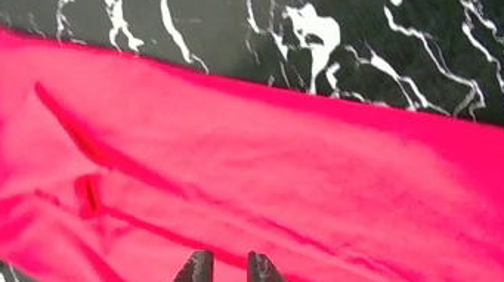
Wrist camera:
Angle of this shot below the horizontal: 56°
